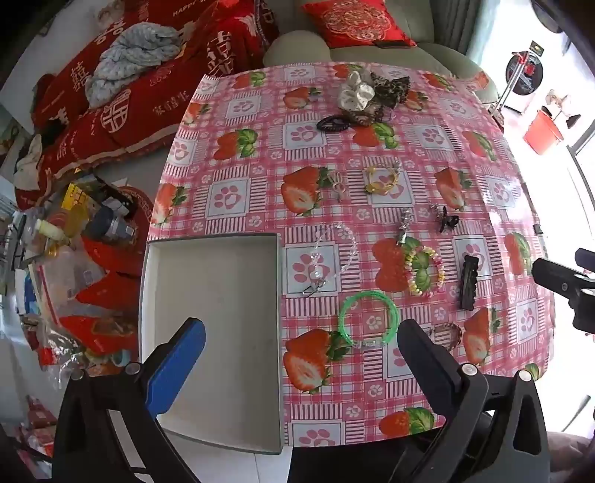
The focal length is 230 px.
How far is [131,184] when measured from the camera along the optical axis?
1.030 m

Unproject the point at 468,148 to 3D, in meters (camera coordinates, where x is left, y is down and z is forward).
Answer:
(-0.342, -0.214, 0.336)

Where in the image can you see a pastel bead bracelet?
[426, 273]

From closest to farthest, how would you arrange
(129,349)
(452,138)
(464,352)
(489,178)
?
(464,352) → (489,178) → (452,138) → (129,349)

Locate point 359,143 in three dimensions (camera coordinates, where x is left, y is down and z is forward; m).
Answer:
(-0.104, -0.191, 0.356)

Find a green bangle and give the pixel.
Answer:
[367, 319]

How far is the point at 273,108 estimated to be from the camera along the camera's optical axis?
1.336ft

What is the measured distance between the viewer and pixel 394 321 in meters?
0.271

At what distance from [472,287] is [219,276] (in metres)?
0.366

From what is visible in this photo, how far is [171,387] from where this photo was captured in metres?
0.067

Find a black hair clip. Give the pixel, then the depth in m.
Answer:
(469, 282), 0.266 m

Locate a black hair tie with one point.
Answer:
(332, 123)

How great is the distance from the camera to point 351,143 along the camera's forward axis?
357 millimetres

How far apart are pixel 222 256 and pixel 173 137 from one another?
3.778 feet

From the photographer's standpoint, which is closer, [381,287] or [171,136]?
[381,287]

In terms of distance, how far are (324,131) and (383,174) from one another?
0.132m

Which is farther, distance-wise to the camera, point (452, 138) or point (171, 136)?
point (171, 136)

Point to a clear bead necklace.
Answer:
(327, 260)

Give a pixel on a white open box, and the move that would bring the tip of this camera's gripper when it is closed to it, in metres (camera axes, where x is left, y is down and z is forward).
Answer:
(222, 297), offset (0.105, 0.025, 0.166)

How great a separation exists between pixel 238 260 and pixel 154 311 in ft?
0.537

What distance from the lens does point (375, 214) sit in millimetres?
316

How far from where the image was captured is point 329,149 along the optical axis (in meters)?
0.357

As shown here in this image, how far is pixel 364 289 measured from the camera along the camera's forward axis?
289 mm
